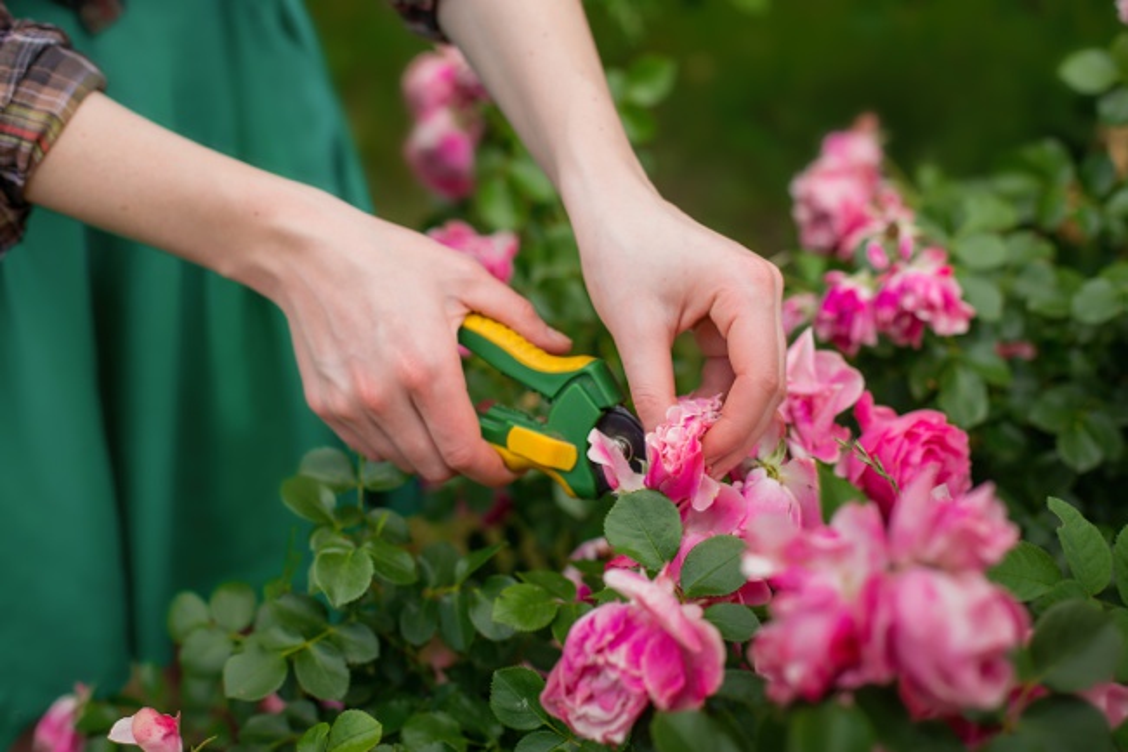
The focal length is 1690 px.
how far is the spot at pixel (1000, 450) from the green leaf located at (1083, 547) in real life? 12.4 inches
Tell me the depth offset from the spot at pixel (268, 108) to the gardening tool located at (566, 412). -13.7 inches
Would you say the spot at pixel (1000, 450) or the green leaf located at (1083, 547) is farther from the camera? the spot at pixel (1000, 450)
